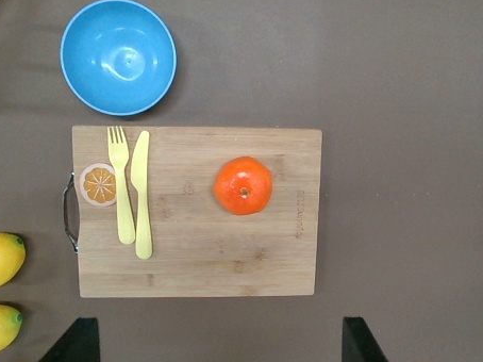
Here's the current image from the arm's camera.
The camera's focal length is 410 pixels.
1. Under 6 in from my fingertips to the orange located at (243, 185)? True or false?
false
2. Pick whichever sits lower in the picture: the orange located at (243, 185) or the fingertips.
the fingertips
